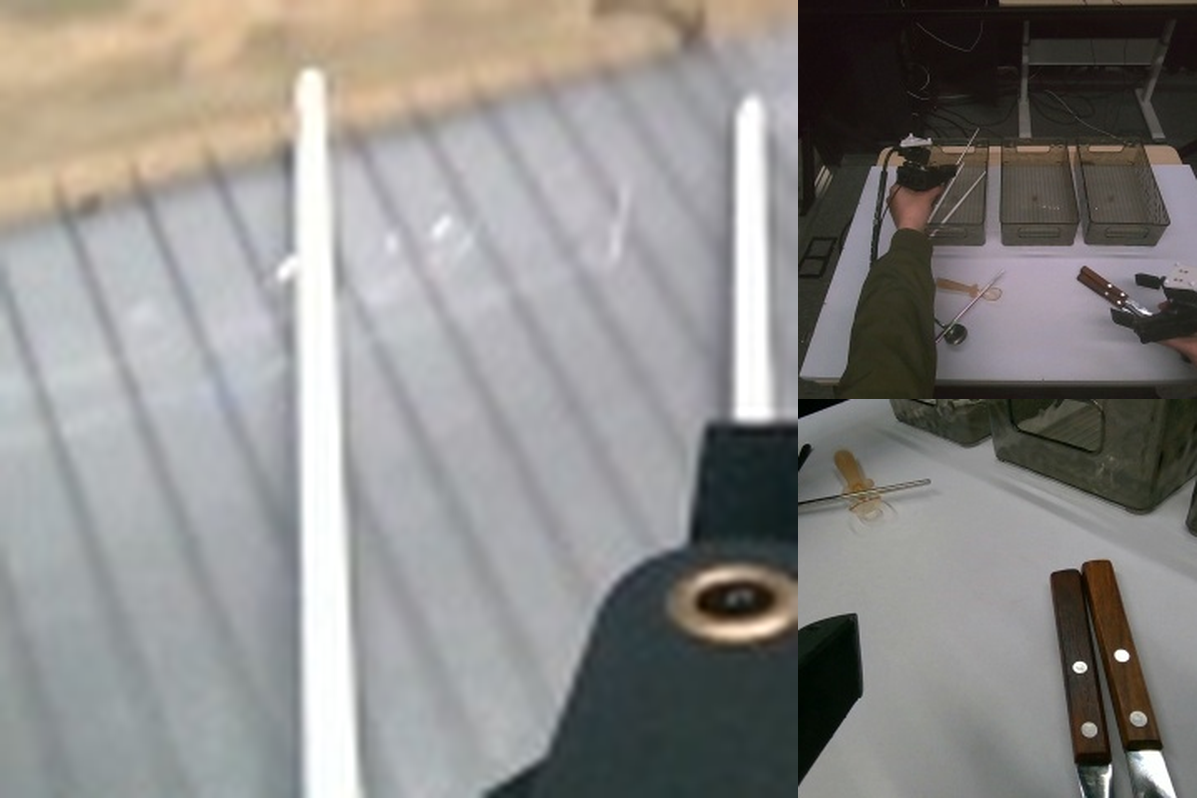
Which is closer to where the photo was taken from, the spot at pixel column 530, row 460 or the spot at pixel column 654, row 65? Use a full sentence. Checking the spot at pixel column 530, row 460 against the spot at pixel column 654, row 65, the one with less depth is the spot at pixel column 530, row 460.
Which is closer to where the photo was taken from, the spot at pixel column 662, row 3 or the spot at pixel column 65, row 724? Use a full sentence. Checking the spot at pixel column 662, row 3 against the spot at pixel column 65, row 724, the one with less depth is the spot at pixel column 65, row 724.
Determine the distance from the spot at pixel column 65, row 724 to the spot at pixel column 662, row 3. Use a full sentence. From the spot at pixel column 65, row 724 to the spot at pixel column 662, row 3 it is 13.7 centimeters.
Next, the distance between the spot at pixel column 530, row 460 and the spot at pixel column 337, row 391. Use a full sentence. The real-world distance between the spot at pixel column 530, row 460 and the spot at pixel column 337, row 391 is approximately 2.7 centimeters.
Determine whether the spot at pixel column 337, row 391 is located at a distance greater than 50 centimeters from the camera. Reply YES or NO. NO.
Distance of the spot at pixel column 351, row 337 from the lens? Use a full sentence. The depth of the spot at pixel column 351, row 337 is 23.4 centimeters.
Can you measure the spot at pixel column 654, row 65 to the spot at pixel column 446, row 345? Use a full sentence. A string stretched from the spot at pixel column 654, row 65 to the spot at pixel column 446, row 345 would measure 6.3 centimeters.
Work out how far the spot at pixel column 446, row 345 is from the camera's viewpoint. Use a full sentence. The picture puts the spot at pixel column 446, row 345 at a depth of 23.2 centimeters.
